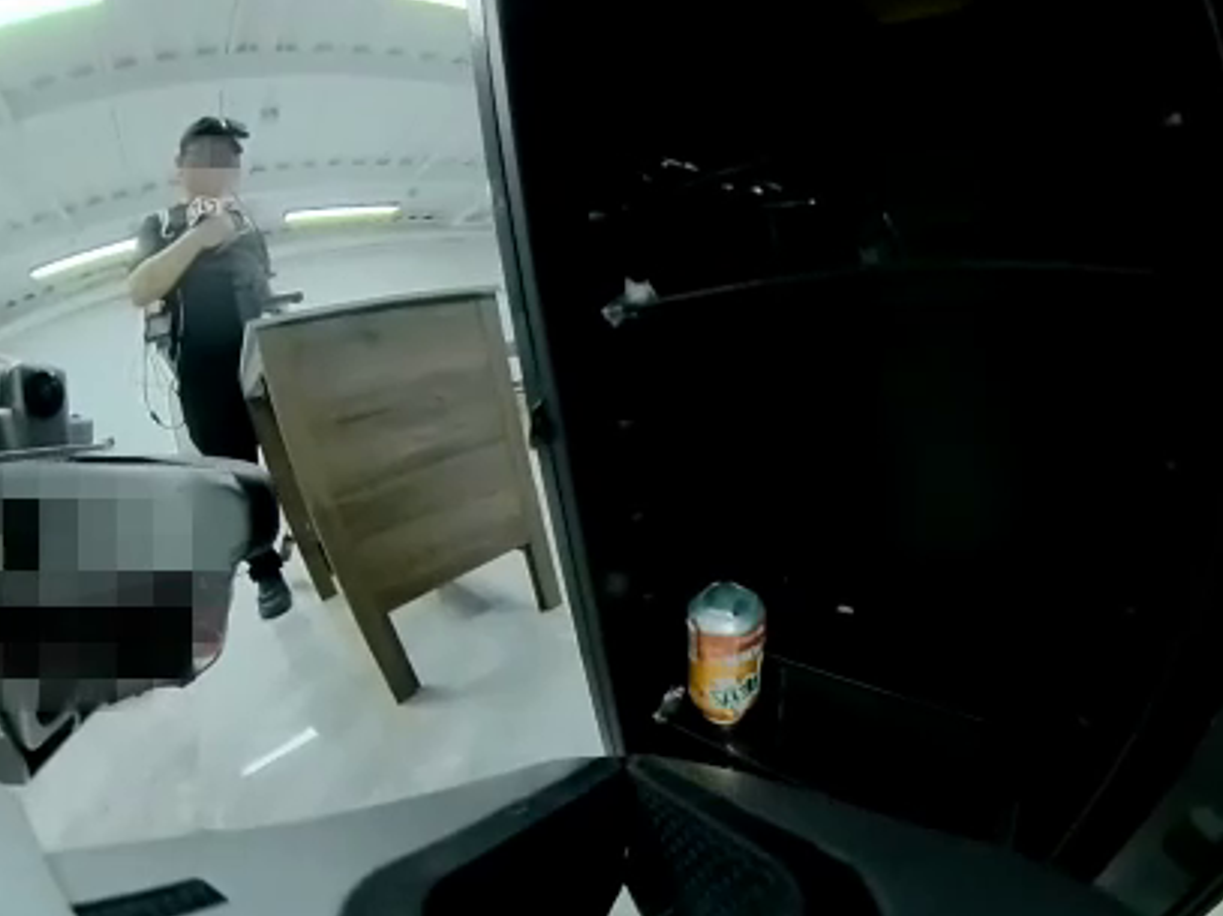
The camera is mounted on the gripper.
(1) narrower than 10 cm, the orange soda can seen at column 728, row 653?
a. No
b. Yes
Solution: b
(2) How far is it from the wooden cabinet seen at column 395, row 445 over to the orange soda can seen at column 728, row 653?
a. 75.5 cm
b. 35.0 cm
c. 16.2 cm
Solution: a
